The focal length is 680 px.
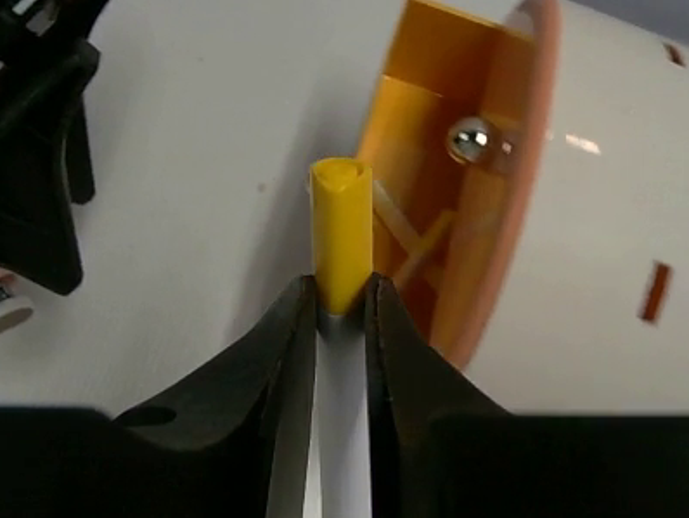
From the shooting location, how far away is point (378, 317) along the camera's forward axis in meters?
0.119

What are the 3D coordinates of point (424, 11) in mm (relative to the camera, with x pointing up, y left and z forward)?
(138, -45, 368)

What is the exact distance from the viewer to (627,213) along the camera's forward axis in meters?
0.244

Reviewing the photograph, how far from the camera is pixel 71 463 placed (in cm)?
3.8

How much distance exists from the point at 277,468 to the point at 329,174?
0.209 ft

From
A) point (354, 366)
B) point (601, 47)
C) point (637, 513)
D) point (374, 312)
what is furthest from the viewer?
point (601, 47)

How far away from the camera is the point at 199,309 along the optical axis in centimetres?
46.6

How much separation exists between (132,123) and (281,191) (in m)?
0.123

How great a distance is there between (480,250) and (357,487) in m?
0.120

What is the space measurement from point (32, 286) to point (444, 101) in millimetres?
295

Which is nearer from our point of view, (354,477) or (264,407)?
(264,407)

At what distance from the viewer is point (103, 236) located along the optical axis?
474 mm

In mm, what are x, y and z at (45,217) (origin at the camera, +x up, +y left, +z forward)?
(18, 129, 297)

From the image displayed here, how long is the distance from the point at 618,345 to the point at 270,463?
7.92 inches

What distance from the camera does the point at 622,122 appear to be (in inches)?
9.93

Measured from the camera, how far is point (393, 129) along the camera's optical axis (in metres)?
0.406

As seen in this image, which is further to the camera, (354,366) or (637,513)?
(354,366)

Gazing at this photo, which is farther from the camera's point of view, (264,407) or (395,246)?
(395,246)

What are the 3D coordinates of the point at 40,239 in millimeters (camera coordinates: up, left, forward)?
(9, 133, 303)

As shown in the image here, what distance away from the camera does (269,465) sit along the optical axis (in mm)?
82

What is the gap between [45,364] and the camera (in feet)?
1.443

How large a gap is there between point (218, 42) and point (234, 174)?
4.75 inches

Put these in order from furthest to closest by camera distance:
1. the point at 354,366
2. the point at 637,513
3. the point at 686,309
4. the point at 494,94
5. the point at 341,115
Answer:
the point at 341,115
the point at 494,94
the point at 686,309
the point at 354,366
the point at 637,513
